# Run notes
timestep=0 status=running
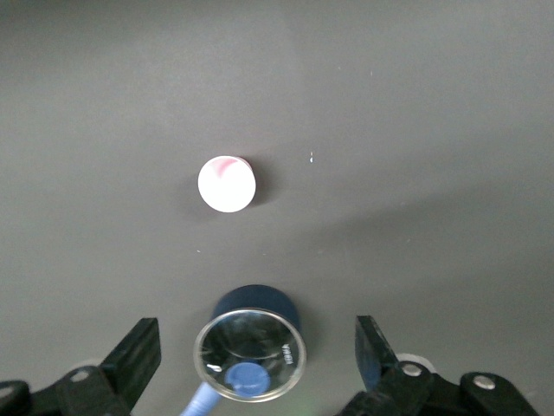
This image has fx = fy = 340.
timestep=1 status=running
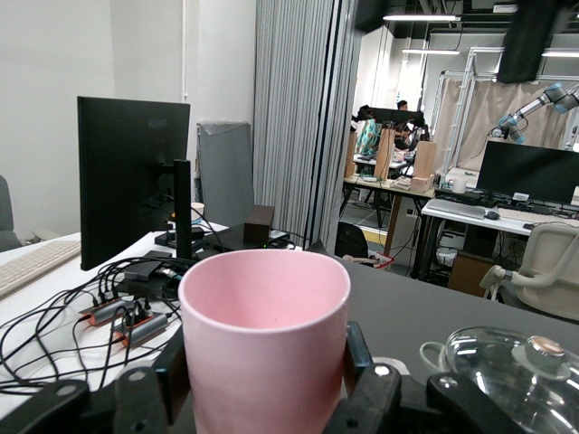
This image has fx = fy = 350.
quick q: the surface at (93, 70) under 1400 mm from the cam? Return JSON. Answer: {"answer": false}
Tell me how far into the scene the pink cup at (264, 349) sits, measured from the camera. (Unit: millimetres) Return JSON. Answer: {"answer_mm": 100}
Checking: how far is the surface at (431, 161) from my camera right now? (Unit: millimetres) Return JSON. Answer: {"answer_mm": 2451}
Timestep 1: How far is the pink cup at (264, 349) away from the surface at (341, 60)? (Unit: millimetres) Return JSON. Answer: {"answer_mm": 1110}
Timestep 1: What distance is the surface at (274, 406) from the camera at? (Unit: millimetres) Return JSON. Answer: {"answer_mm": 106}
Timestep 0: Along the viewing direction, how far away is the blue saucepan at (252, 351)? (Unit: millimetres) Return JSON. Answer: {"answer_mm": 510}
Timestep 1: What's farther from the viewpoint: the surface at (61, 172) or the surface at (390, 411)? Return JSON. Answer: {"answer": "surface at (61, 172)"}
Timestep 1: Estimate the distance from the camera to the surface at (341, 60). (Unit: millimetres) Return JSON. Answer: {"answer_mm": 1064}
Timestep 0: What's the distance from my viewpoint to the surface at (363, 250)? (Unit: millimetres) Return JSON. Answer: {"answer_mm": 557}
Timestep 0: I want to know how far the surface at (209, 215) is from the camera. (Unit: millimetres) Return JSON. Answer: {"answer_mm": 542}
